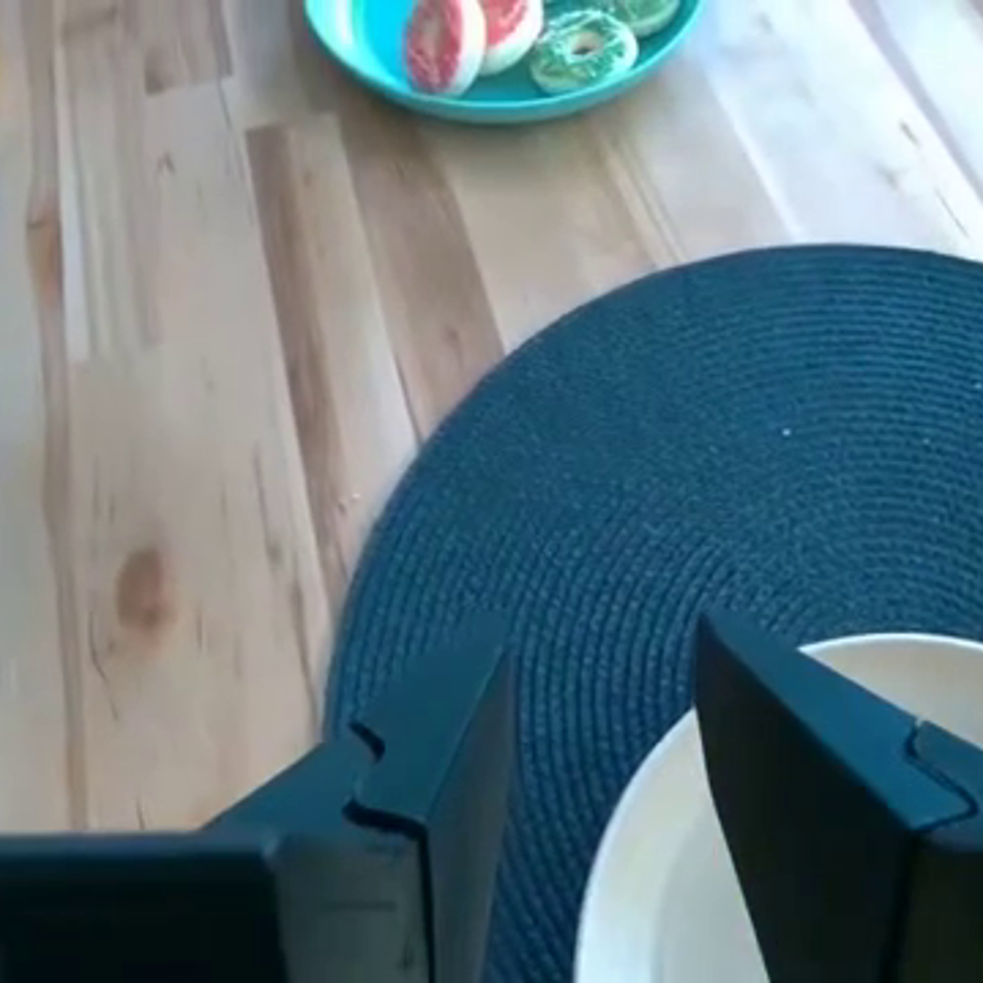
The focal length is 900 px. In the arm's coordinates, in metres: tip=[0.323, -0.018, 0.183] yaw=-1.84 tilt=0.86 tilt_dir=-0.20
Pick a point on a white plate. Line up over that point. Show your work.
White plate: pixel (664, 932)
Spot straight below the gripper: (614, 830)
Offset right in the image ≈ 0.014 m
Offset up in the image ≈ -0.024 m
Image right, in the arm's axes = (cos(yaw), sin(yaw)) = (cos(-1.84), sin(-1.84)) = (-0.266, -0.964)
Image up, in the arm's axes = (-sin(yaw), cos(yaw)) = (0.964, -0.266)
Move = offset right × image right + offset up × image up = 0.014 × (-0.266, -0.964) + (-0.024) × (0.964, -0.266) = (-0.027, -0.007) m
New position = tip + move = (0.323, -0.018) + (-0.027, -0.007) = (0.296, -0.025) m
Length of the move = √((-0.027)² + (-0.007)²) = 0.028 m
Lined up before moving (within 0.02 m)? 0.028 ≥ 0.02, so no
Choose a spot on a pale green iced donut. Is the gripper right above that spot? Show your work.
Pale green iced donut: pixel (585, 53)
Spot straight below the gripper: (614, 830)
Offset right in the image ≈ -0.001 m
Offset up in the image ≈ 0.342 m
Image right, in the arm's axes = (cos(yaw), sin(yaw)) = (cos(-1.84), sin(-1.84)) = (-0.266, -0.964)
Image up, in the arm's axes = (-sin(yaw), cos(yaw)) = (0.964, -0.266)
Move = offset right × image right + offset up × image up = -0.001 × (-0.266, -0.964) + 0.342 × (0.964, -0.266) = (0.330, -0.090) m
New position = tip + move = (0.323, -0.018) + (0.330, -0.090) = (0.653, -0.108) m
Length of the move = √(0.330² + (-0.090)²) = 0.342 m
Lined up (within 0.02 m)? 0.342 ≥ 0.02, so no
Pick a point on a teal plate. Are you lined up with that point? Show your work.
Teal plate: pixel (471, 107)
Spot straight below the gripper: (614, 830)
Offset right in the image ≈ -0.052 m
Offset up in the image ≈ 0.303 m
Image right, in the arm's axes = (cos(yaw), sin(yaw)) = (cos(-1.84), sin(-1.84)) = (-0.266, -0.964)
Image up, in the arm's axes = (-sin(yaw), cos(yaw)) = (0.964, -0.266)
Move = offset right × image right + offset up × image up = -0.052 × (-0.266, -0.964) + 0.303 × (0.964, -0.266) = (0.306, -0.030) m
New position = tip + move = (0.323, -0.018) + (0.306, -0.030) = (0.629, -0.048) m
Length of the move = √(0.306² + (-0.030)²) = 0.307 m
Lined up (within 0.02 m)? 0.307 ≥ 0.02, so no
